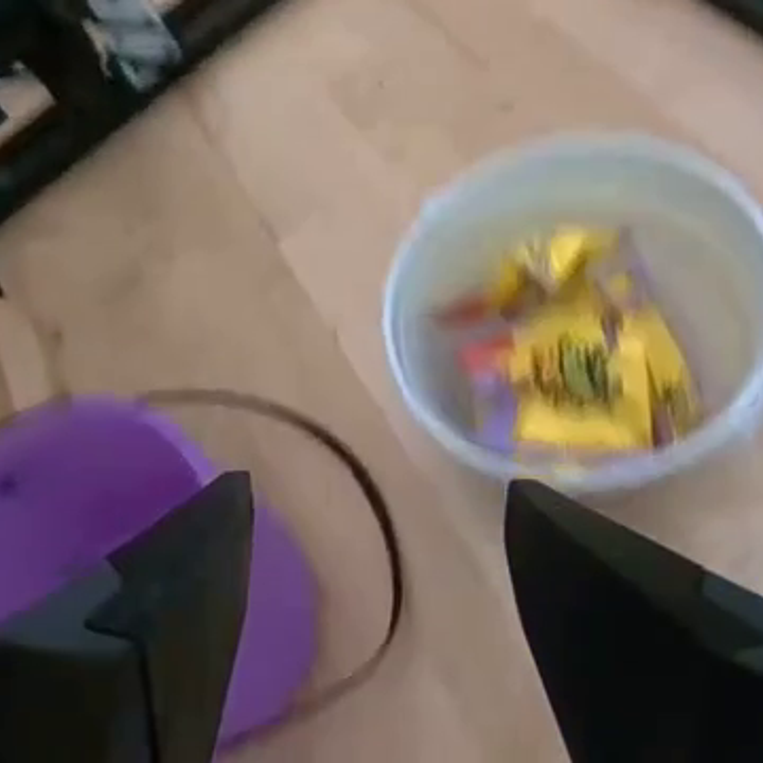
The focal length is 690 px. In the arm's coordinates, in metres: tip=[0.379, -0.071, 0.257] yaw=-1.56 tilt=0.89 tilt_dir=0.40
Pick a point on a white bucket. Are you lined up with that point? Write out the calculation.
White bucket: at (588, 308)
Where the gripper would land if lowered straight down: (582, 637)
Error right in the picture ≈ 0.031 m
Error up in the picture ≈ 0.117 m
Picture right, in the arm's axes = (cos(yaw), sin(yaw)) = (cos(-1.56), sin(-1.56)) = (0.011, -1.000)
Picture up, in the arm's axes = (-sin(yaw), cos(yaw)) = (1.000, 0.011)
Move = error right · picture right + error up · picture up = 0.031 · (0.011, -1.000) + 0.117 · (1.000, 0.011) = (0.117, -0.030) m
Target = tip + move = (0.379, -0.071) + (0.117, -0.030) = (0.496, -0.101) m
Distance to move = √(0.117² + (-0.030)²) = 0.121 m
Lined up (within 0.02 m)? 0.121 ≥ 0.02, so no
